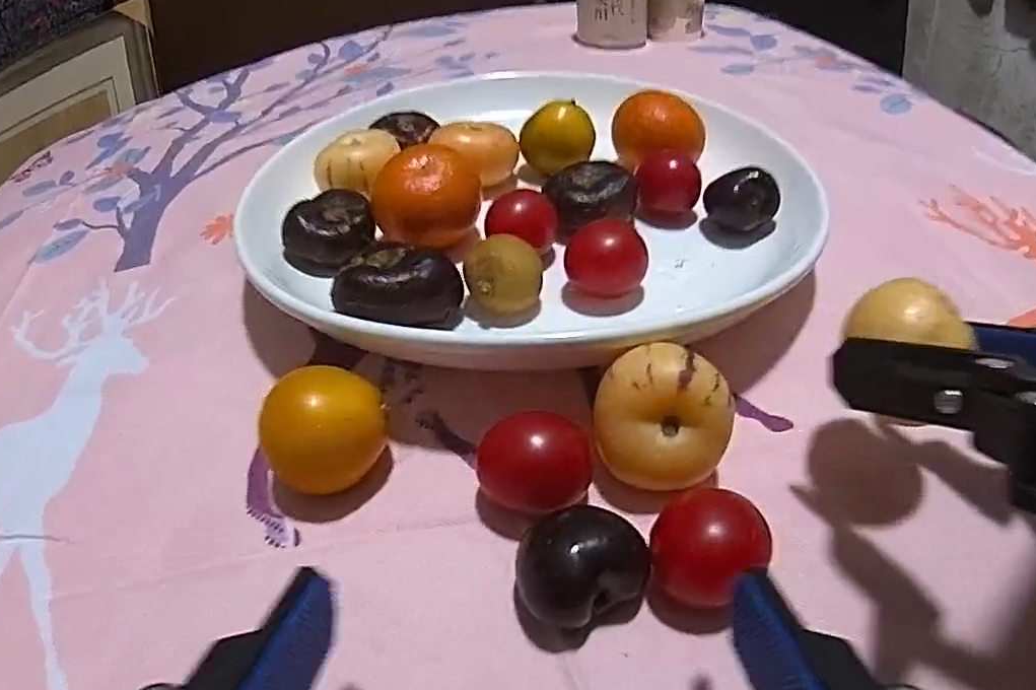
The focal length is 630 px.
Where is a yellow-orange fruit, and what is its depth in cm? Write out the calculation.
Pixel: (322, 429)
Opposite edges: (322, 365), (322, 496)
Span in the image = 496 − 365 = 131 px
Actual span ≈ 3.7 cm
Depth = focal length × actual span / span in the image = 630 × 3.7 / 131 = 17.8 cm
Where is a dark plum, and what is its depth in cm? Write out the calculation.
Pixel: (585, 576)
Opposite edges: (516, 597), (638, 533)
Span in the image = √((638 − 516)² + (597 − 533)²) = 138 px
Actual span ≈ 3.3 cm
Depth = focal length × actual span / span in the image = 630 × 3.3 / 138 = 15.1 cm
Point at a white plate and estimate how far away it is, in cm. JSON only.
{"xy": [702, 282], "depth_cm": 23.0}
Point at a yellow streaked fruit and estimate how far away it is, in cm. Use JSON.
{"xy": [905, 318], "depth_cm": 13.8}
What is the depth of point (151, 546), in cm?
16.8
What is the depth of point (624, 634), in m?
0.149
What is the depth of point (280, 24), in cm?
102.8
